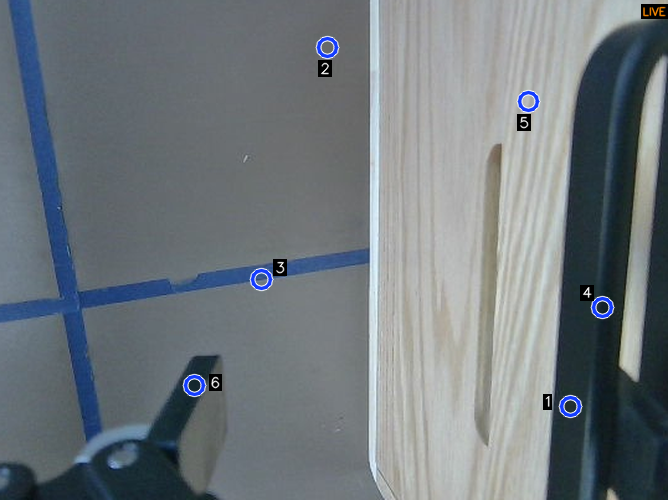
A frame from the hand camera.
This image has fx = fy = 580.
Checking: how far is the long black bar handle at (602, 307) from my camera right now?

~12 cm.

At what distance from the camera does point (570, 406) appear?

~13 cm.

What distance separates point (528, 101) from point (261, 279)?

~21 cm.

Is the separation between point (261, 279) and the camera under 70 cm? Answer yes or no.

Yes.

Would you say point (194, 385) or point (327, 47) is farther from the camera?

Point (327, 47).

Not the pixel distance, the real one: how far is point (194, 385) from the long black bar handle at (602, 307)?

~9 cm.

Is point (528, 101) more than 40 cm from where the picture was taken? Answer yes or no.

No.

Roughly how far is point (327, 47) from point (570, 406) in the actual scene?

~27 cm.

